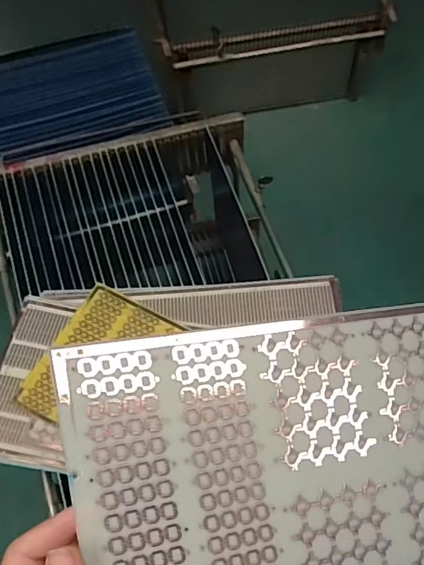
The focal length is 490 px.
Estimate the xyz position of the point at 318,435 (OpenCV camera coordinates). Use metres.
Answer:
(0.061, 0.088, 0.260)

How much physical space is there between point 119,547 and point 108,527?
11mm

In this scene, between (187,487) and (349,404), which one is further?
(349,404)

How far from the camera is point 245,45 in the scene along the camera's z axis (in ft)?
4.344

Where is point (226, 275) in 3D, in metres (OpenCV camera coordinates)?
(0.029, -0.001, 0.948)

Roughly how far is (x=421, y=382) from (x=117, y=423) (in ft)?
0.594

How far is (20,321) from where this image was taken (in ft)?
2.053

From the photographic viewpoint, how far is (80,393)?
0.806 ft

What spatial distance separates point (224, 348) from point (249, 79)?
4.165 ft

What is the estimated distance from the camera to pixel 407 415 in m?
0.275

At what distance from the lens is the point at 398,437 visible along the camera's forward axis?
26.8 cm

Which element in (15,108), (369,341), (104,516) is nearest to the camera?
(104,516)

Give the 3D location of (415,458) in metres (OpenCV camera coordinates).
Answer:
(0.122, 0.105, 0.265)

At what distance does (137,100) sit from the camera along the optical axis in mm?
1039

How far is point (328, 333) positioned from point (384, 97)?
1313 mm

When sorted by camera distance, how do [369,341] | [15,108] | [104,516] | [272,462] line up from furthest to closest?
[15,108] → [369,341] → [272,462] → [104,516]

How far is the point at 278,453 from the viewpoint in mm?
251

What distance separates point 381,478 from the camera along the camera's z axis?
0.257m

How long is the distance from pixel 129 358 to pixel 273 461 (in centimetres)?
9.6

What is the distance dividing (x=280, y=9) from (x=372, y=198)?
508 millimetres

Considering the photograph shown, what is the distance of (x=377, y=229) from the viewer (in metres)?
1.465

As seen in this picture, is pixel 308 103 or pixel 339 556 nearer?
pixel 339 556

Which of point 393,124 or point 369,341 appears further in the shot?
point 393,124
